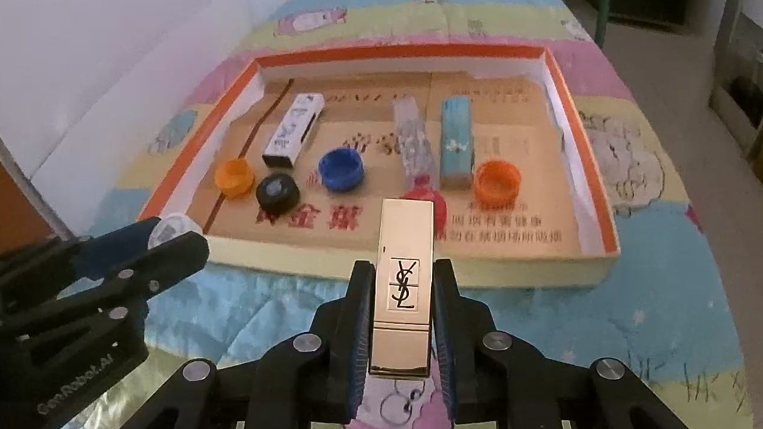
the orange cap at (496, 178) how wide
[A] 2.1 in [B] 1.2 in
B
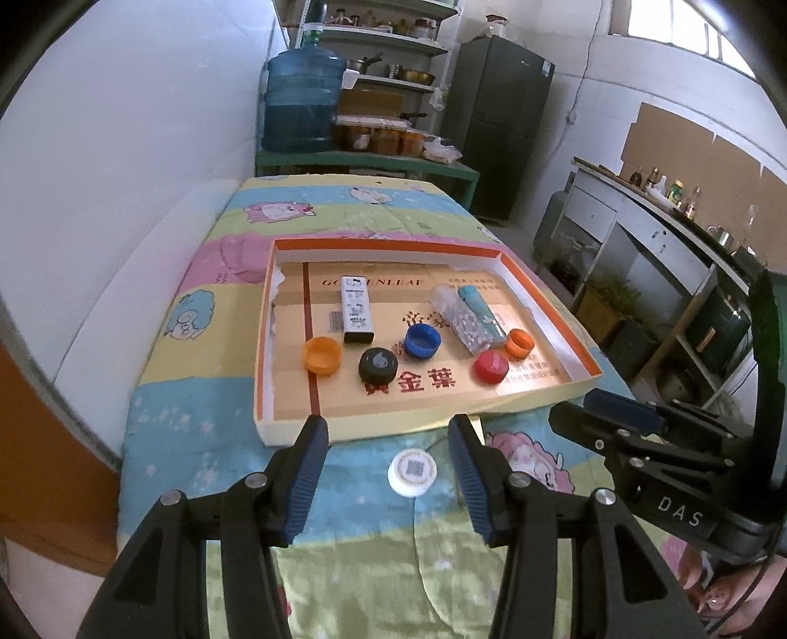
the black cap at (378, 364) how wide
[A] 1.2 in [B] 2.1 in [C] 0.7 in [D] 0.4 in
A
